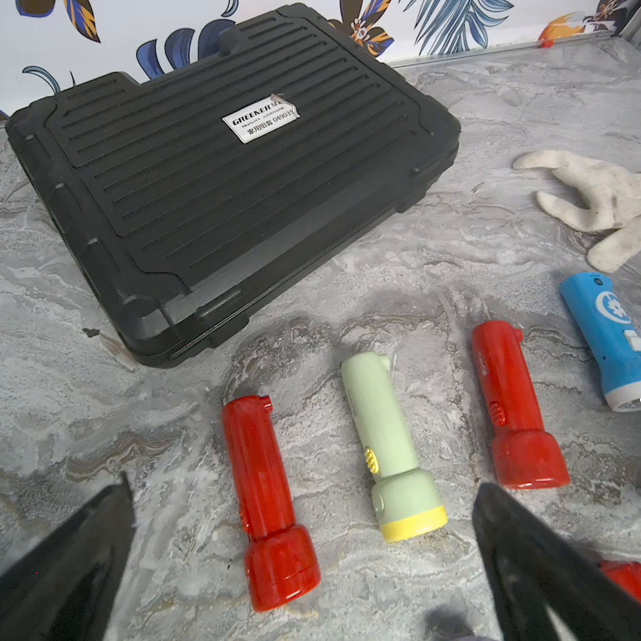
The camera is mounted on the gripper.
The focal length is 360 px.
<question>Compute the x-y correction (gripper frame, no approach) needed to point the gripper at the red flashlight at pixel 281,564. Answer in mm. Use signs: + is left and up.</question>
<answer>[14, -144]</answer>
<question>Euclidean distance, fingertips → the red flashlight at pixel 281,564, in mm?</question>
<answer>159</answer>
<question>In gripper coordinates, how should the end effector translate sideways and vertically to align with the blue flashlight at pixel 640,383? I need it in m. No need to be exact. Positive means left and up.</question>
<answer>[-0.26, -0.09]</answer>
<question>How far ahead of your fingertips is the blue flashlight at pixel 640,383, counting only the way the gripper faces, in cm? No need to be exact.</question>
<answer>16</answer>
